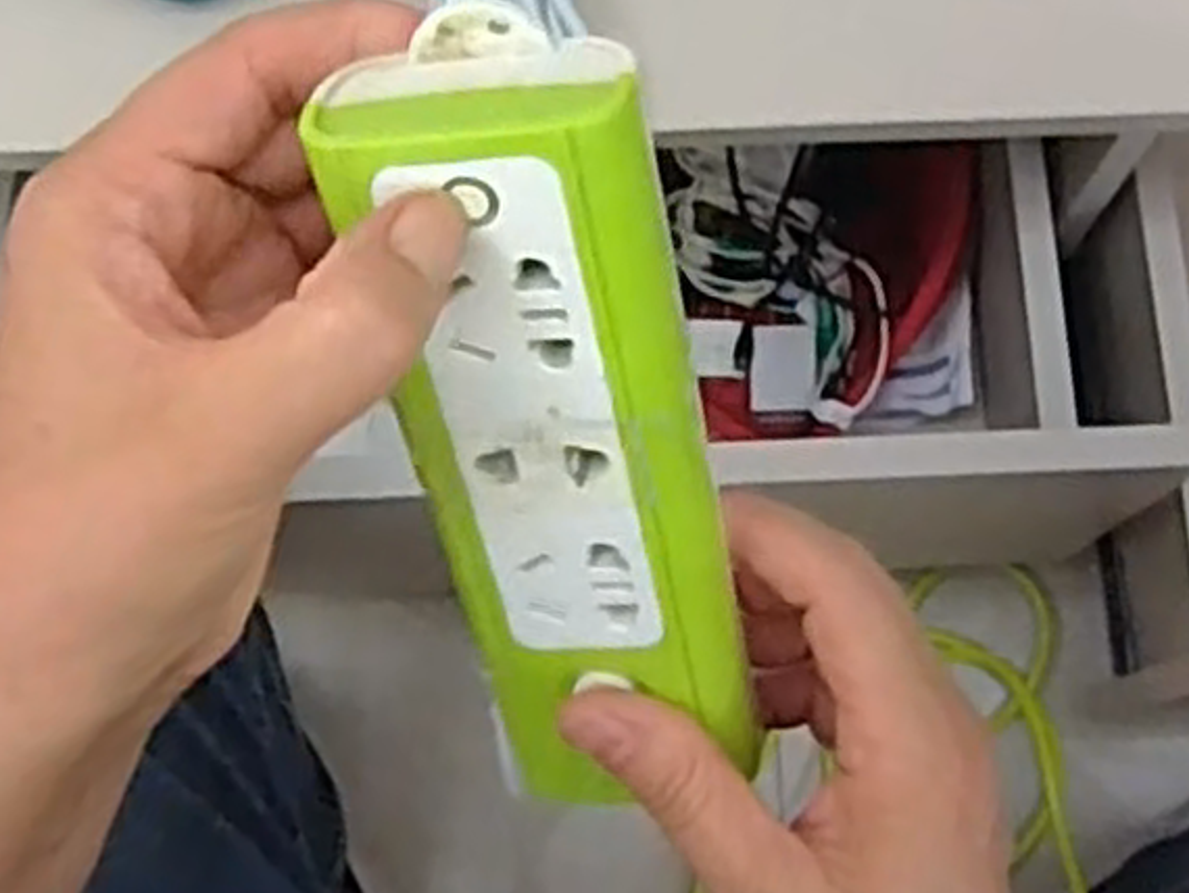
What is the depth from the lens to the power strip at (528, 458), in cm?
29.2
